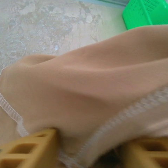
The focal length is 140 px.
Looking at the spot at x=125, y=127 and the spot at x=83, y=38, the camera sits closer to the spot at x=125, y=127.
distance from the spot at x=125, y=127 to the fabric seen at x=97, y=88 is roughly twenty-four millimetres
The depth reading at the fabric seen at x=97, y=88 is seventy-four millimetres.
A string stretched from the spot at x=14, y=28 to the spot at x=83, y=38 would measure one hundred sixty-five millimetres.
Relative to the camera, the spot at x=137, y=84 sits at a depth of sixty-five millimetres.
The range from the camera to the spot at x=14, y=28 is two hundred seventy millimetres.
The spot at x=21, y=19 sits two hundred eighty-five millimetres from the camera.
